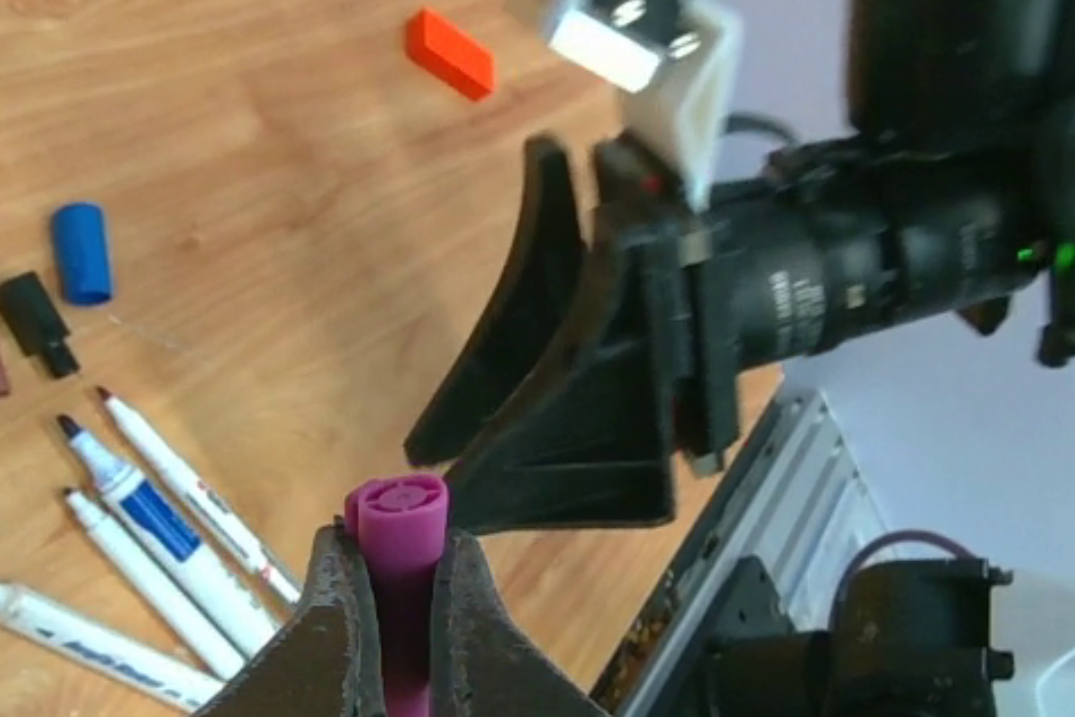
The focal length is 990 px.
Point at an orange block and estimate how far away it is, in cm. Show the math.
Position in the image: (441, 48)
Edge pixels: (407, 23), (493, 86)
Size in the image = √((493 − 407)² + (86 − 23)²) = 107 px
Real size ≈ 5.4 cm
Distance from the camera = focal length × real size ÷ size in the image = 990 × 5.4 ÷ 107 = 50.0 cm
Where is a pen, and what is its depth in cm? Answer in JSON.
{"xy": [26, 611], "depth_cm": 27.7}
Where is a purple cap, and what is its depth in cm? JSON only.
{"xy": [393, 507], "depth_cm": 13.0}
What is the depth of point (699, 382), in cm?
28.8
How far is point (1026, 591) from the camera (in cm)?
42.0
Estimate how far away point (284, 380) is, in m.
0.378
